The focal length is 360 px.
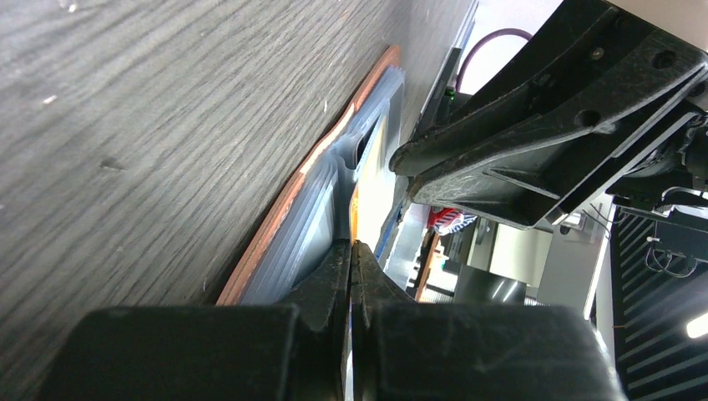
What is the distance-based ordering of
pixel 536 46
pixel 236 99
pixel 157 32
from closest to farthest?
pixel 157 32
pixel 236 99
pixel 536 46

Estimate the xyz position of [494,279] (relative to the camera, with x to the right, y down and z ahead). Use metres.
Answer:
(1.568, 0.849, 3.999)

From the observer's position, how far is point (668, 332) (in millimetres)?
3424

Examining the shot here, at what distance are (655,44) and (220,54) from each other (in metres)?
0.166

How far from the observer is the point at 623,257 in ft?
14.601

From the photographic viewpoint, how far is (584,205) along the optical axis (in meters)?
0.189

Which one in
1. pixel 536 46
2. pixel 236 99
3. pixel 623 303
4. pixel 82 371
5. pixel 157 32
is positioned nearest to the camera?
pixel 82 371

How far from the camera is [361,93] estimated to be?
14.6 cm

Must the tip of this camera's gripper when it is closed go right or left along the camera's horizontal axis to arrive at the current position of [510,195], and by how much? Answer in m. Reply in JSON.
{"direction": "right", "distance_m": 0.085}

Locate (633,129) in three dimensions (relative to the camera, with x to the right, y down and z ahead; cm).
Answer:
(12.1, -3.2, 15.4)

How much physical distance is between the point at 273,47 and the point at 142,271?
57 mm

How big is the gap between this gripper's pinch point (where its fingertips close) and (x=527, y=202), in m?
0.105

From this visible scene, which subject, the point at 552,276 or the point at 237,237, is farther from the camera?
the point at 552,276

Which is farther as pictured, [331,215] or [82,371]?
[331,215]

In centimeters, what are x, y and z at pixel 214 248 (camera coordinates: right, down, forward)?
(-3.3, 1.1, 8.5)

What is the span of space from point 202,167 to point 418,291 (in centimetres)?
313.9

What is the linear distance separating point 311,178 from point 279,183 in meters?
0.014

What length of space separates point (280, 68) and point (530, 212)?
0.155 metres

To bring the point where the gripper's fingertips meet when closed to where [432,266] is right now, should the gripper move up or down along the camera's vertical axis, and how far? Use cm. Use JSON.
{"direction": "down", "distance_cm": 55.1}

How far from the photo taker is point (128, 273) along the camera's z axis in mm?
63

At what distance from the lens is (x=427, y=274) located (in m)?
3.121

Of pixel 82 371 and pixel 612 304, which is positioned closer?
pixel 82 371

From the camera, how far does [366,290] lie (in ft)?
0.293

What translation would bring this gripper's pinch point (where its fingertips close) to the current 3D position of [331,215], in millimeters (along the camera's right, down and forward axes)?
(-5, -13, -23)

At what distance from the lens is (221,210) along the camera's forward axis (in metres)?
0.084

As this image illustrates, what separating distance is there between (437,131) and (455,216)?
2.203 feet

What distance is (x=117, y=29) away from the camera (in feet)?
0.162
